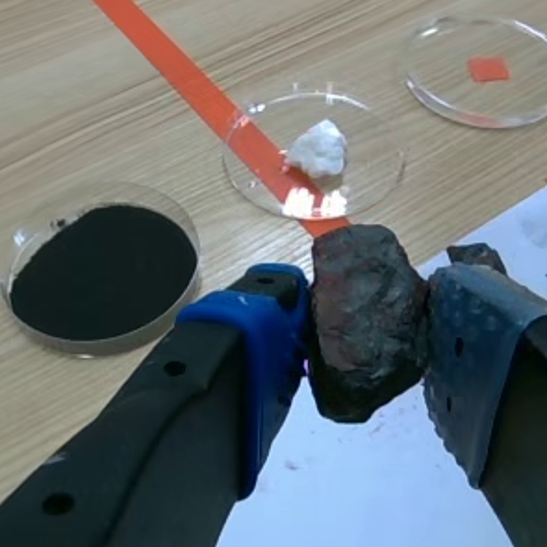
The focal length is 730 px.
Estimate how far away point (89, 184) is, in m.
0.355
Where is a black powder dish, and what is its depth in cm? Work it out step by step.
Location: (99, 279)
Edge pixels: (11, 311), (194, 235)
Size in pixels = sqrt((194 - 11)^2 + (311 - 235)^2) = 198 px
Physical size ≈ 8.5 cm
Distance = focal length * physical size / size in pixels = 730 * 8.5 / 198 = 31.3 cm
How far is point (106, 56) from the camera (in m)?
0.413
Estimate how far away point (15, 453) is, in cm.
27.6
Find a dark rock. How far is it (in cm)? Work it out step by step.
Location: (366, 292)
Edge pixels: (314, 324), (425, 324)
Size in pixels = 425 - 314 = 111 px
Physical size ≈ 2.2 cm
Distance = focal length * physical size / size in pixels = 730 * 2.2 / 111 = 14.5 cm
